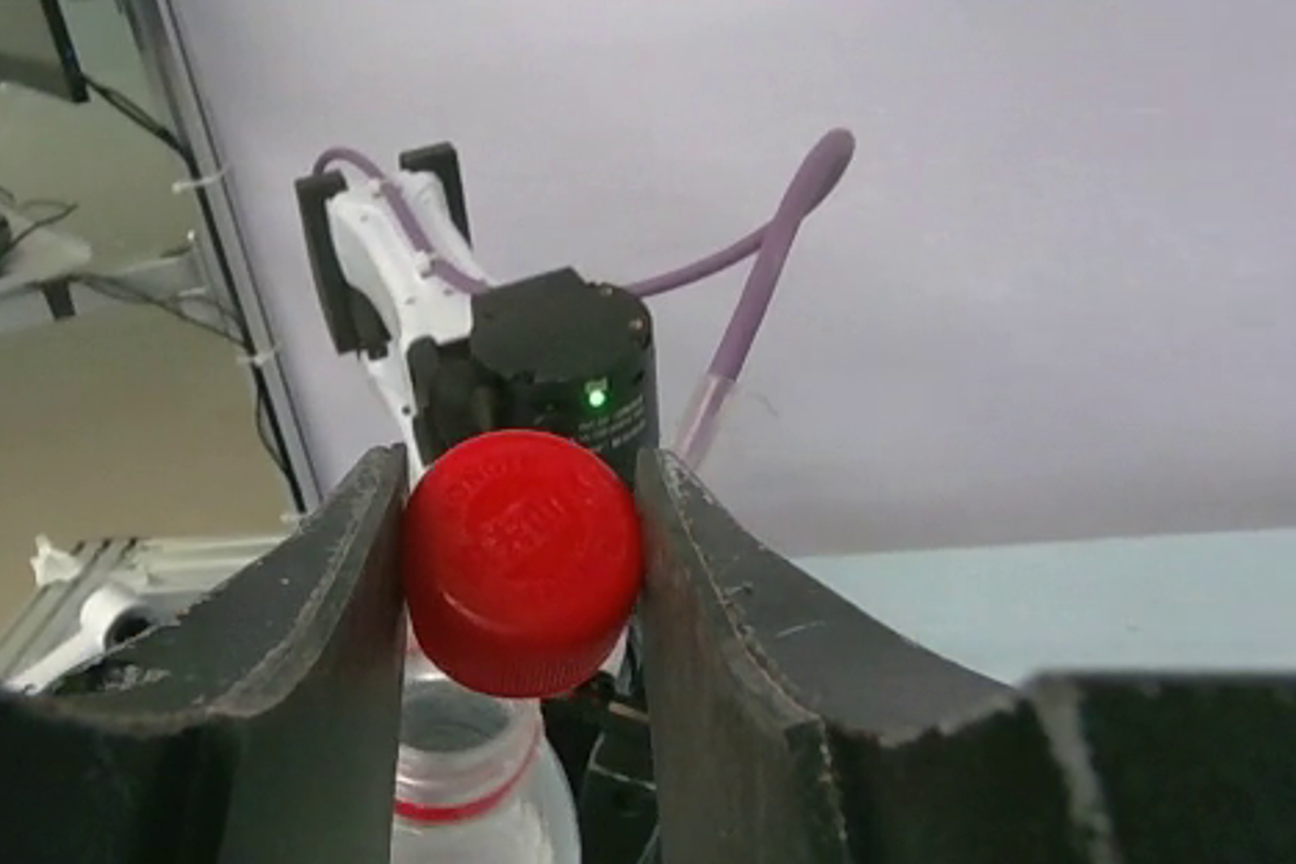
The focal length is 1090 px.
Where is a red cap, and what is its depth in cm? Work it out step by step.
Location: (519, 546)
Edge pixels: (523, 430), (523, 696)
Apparent size = 696 − 430 = 266 px
True size ≈ 3.2 cm
Depth = focal length × true size ÷ apparent size = 1090 × 3.2 ÷ 266 = 13.1 cm
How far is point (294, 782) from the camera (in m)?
0.073
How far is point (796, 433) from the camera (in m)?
0.918
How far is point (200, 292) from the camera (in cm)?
90.1
